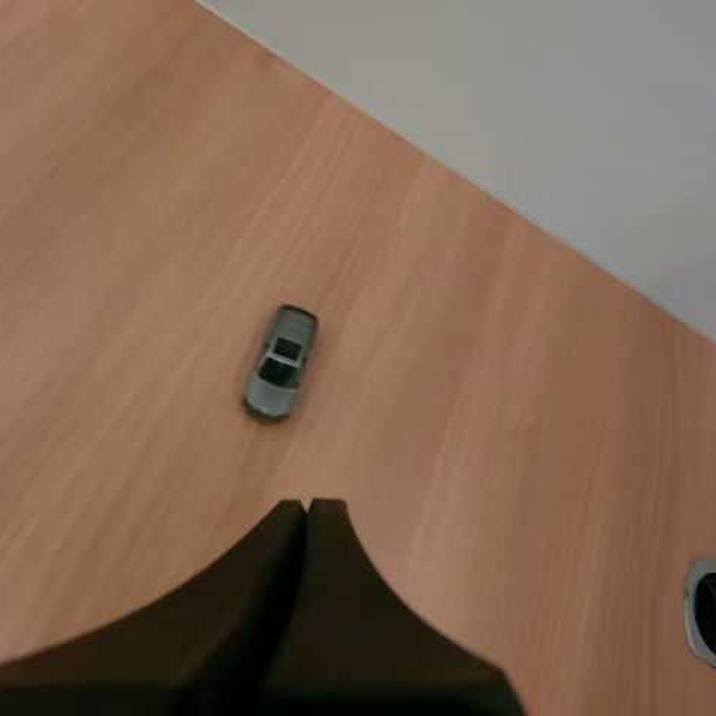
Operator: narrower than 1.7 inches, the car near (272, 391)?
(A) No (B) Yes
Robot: B
